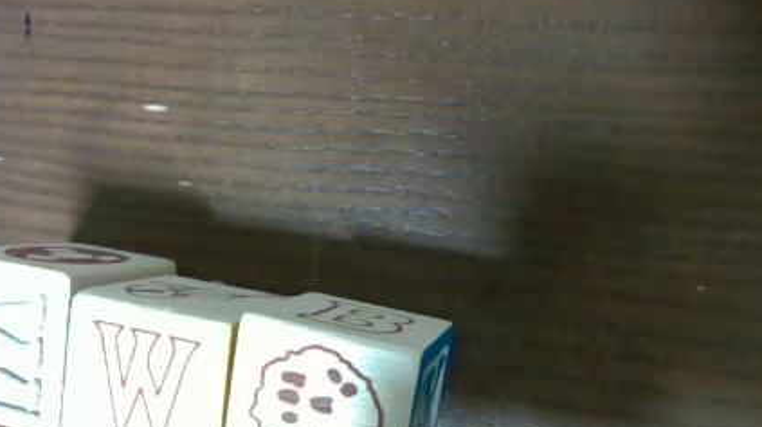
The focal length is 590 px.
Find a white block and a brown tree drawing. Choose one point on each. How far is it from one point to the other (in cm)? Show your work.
White block: pixel (339, 359), depth ≈ 9.0 cm
Brown tree drawing: pixel (316, 408), depth ≈ 9.1 cm
Offset in the image plane ≈ 0.9 cm
Depth offset = 9.1 − 9.0 = 0.1 cm
Straight-line distance = √(offset in the image plane² + depth offset²) = √(0.9² + 0.1²) = 0.9 cm
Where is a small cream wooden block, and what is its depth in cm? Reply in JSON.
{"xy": [152, 325], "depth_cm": 9.6}
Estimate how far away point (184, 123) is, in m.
0.125
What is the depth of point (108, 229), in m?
0.131
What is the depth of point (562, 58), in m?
0.108
